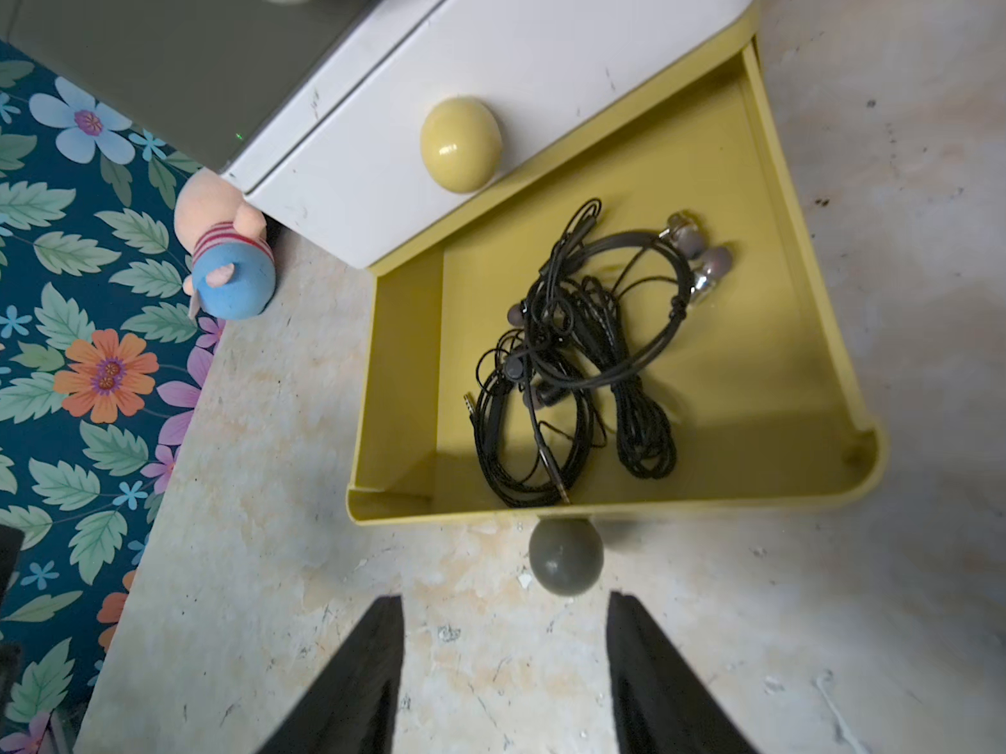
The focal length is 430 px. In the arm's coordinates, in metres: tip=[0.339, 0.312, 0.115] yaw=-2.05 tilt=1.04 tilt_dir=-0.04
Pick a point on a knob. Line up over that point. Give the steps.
Knob: pixel (565, 555)
Spot straight below the gripper: (647, 607)
Gap right in the image ~ -0.014 m
Gap up in the image ~ 0.016 m
Image right, in the arm's axes = (cos(yaw), sin(yaw)) = (cos(-2.05), sin(-2.05)) = (-0.461, -0.887)
Image up, in the arm's axes = (-sin(yaw), cos(yaw)) = (0.887, -0.461)
Move = gap right * image right + gap up * image up = -0.014 * (-0.461, -0.887) + 0.016 * (0.887, -0.461) = (0.021, 0.005) m
Target = tip + move = (0.339, 0.312) + (0.021, 0.005) = (0.360, 0.317) m
Length of the move = sqrt(0.021**2 + 0.005**2) = 0.022 m
Lined up before the move (within 0.02 m)? 0.022 >= 0.02, so no
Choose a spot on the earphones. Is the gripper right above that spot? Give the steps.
Earphones: pixel (576, 359)
Spot straight below the gripper: (647, 607)
Gap right in the image ~ -0.018 m
Gap up in the image ~ 0.103 m
Image right, in the arm's axes = (cos(yaw), sin(yaw)) = (cos(-2.05), sin(-2.05)) = (-0.461, -0.887)
Image up, in the arm's axes = (-sin(yaw), cos(yaw)) = (0.887, -0.461)
Move = gap right * image right + gap up * image up = -0.018 * (-0.461, -0.887) + 0.103 * (0.887, -0.461) = (0.100, -0.032) m
Target = tip + move = (0.339, 0.312) + (0.100, -0.032) = (0.439, 0.280) m
Length of the move = sqrt(0.100**2 + (-0.032)**2) = 0.105 m
Lined up (within 0.02 m)? 0.105 >= 0.02, so no
